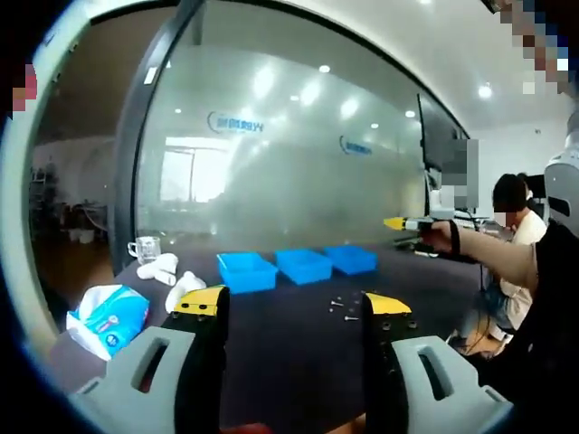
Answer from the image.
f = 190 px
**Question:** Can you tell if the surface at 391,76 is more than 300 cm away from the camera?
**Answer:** Nope

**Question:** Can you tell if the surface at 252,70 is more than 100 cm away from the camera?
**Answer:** Nope

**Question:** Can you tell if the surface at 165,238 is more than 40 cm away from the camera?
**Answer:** Yep

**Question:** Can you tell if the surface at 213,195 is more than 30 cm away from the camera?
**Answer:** Yep

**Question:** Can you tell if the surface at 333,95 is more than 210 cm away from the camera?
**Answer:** Nope

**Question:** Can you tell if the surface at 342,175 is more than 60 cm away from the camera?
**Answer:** Yep

